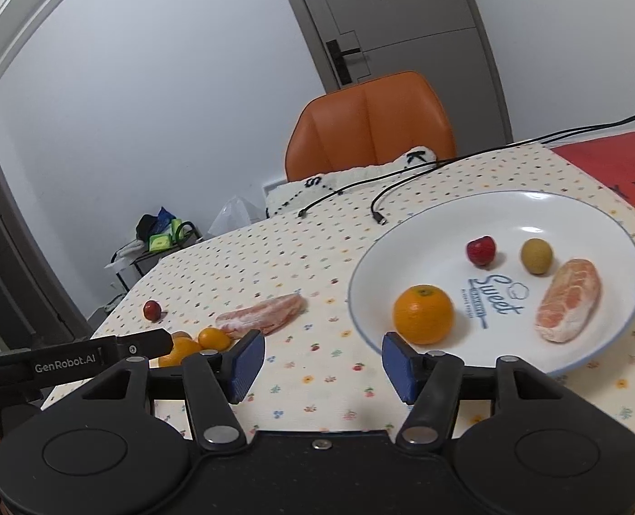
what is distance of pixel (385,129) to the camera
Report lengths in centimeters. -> approximately 82.1cm
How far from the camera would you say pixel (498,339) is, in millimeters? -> approximately 183mm
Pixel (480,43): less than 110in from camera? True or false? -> true
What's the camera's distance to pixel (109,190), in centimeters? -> approximately 189.1cm
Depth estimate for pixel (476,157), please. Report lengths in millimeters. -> approximately 465mm
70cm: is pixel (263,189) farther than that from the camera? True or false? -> true
